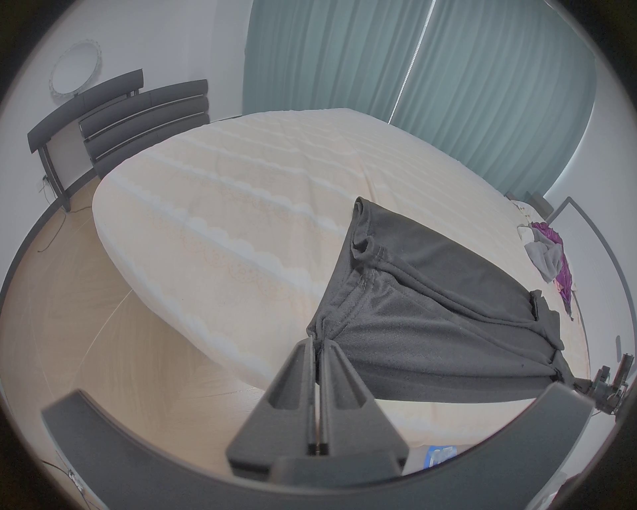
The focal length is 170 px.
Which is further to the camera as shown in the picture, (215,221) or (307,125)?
(307,125)

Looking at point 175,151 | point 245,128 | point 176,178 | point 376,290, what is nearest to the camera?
point 376,290

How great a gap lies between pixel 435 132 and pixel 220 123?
1.587 meters

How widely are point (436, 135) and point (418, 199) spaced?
4.723ft

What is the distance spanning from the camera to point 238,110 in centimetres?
155.0

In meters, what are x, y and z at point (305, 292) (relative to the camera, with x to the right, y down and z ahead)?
(-0.010, 0.029, 0.137)

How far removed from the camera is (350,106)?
121.5 cm

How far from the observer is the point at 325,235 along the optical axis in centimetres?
17.8

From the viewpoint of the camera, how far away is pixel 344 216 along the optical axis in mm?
204

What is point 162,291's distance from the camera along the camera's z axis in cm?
11.2

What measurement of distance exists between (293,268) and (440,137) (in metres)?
1.721

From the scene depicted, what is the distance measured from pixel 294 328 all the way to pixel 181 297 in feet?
0.307

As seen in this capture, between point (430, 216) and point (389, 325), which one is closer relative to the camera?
point (389, 325)

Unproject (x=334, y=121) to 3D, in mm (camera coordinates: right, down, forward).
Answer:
(63, -505, 546)

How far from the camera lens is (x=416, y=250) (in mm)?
176

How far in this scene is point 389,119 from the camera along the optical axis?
1157 millimetres

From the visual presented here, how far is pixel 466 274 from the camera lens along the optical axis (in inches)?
6.77

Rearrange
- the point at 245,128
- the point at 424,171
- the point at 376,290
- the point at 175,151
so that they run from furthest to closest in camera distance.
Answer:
the point at 424,171 → the point at 245,128 → the point at 175,151 → the point at 376,290

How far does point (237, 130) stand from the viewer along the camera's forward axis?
321 millimetres

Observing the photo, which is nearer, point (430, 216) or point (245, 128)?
point (430, 216)

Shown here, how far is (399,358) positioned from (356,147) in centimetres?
44.6

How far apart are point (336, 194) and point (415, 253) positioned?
0.128 m

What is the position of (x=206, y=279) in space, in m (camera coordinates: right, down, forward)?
(-0.090, 0.019, 0.125)
